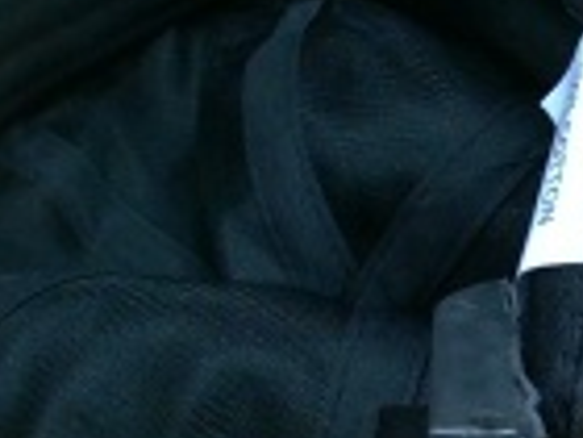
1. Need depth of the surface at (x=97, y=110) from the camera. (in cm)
~22.7 cm
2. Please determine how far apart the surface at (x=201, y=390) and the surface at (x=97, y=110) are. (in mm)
~88 mm
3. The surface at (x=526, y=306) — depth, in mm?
~94 mm
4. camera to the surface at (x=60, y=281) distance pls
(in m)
~0.197 m
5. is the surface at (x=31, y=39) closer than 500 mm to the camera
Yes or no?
Yes
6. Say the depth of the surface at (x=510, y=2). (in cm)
~18.2 cm
